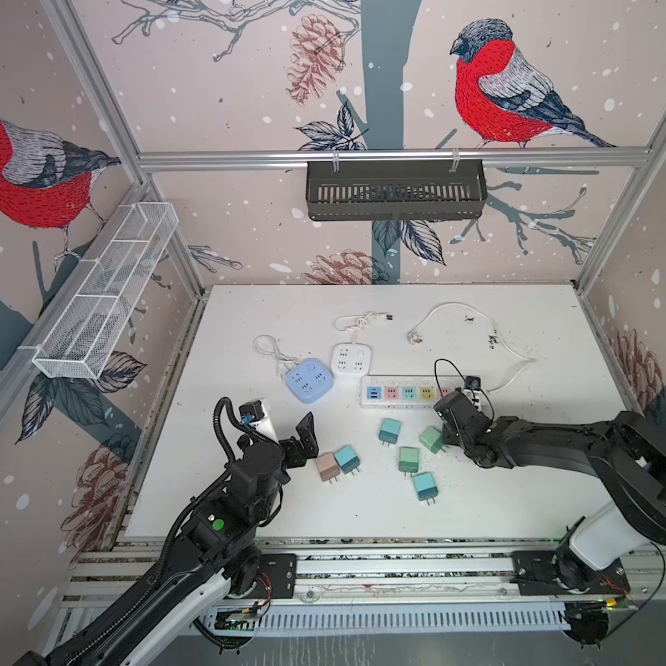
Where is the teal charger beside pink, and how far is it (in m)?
(347, 459), 0.874 m
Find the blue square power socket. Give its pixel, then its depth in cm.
(311, 379), 100.1 cm
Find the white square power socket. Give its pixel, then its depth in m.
(347, 358), 1.039 m
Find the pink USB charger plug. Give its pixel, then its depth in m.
(327, 467), 0.862 m
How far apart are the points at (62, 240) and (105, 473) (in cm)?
48.5
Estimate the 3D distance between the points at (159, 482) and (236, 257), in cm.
63.4
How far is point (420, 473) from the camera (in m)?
0.864
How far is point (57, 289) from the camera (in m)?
0.729
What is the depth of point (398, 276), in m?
1.259
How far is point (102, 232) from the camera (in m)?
0.847
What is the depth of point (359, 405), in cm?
97.0
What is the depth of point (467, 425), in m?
0.723
